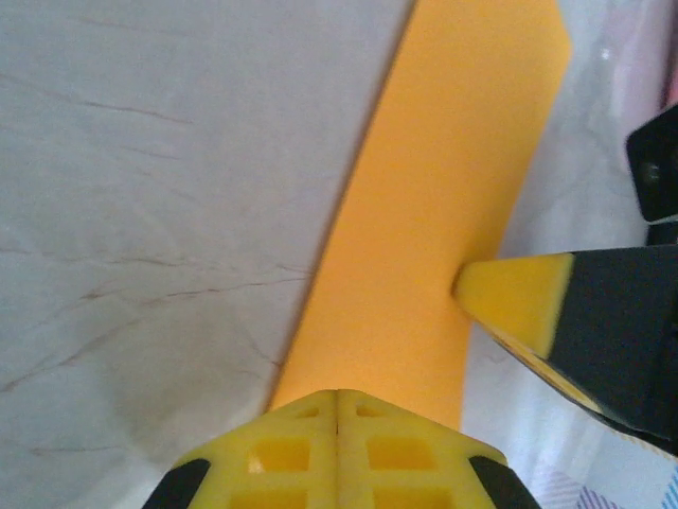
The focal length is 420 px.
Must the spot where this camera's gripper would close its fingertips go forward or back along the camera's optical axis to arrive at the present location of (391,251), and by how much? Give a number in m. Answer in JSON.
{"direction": "forward", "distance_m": 0.032}

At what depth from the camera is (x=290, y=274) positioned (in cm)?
10.1

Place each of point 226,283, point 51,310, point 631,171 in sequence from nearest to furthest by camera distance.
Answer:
point 51,310 < point 226,283 < point 631,171

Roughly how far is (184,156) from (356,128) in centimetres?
4.4

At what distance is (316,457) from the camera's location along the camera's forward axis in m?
0.06

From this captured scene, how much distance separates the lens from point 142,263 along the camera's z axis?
0.08m

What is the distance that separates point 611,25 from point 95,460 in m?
0.26

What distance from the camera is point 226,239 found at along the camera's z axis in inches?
3.41

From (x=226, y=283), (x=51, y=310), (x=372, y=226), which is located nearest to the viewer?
(x=51, y=310)

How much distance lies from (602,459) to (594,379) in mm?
586

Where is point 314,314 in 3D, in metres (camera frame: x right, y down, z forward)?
(-0.005, 0.015, 0.110)

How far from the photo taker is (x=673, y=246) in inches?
5.12

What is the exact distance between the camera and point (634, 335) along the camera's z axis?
5.05 inches

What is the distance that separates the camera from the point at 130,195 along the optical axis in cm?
7.2

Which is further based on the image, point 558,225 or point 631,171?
point 558,225

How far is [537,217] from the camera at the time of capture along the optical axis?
7.70 inches

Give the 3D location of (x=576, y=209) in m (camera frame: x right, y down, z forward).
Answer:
(0.136, -0.026, 0.230)

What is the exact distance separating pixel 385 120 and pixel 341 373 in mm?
73

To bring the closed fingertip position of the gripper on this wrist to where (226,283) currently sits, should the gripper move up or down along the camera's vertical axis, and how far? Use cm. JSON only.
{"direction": "up", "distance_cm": 2.9}

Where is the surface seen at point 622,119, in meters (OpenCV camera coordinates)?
(0.172, -0.081, 0.244)

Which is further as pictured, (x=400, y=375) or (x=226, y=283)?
(x=400, y=375)

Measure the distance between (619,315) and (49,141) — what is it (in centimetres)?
15.2

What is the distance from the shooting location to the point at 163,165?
0.243 ft

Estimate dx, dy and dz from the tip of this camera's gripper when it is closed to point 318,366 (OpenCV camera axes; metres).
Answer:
(-0.005, -0.004, 0.024)

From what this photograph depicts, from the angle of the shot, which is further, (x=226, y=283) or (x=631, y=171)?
(x=631, y=171)

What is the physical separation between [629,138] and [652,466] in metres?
0.57

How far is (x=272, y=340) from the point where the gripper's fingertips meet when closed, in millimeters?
23
